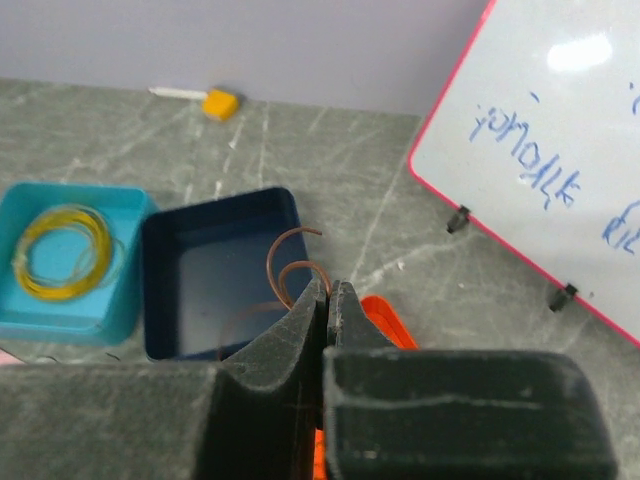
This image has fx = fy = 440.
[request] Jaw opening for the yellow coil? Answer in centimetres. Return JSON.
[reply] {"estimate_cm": 12.0}
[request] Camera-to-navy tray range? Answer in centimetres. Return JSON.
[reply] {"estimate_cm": 55.8}
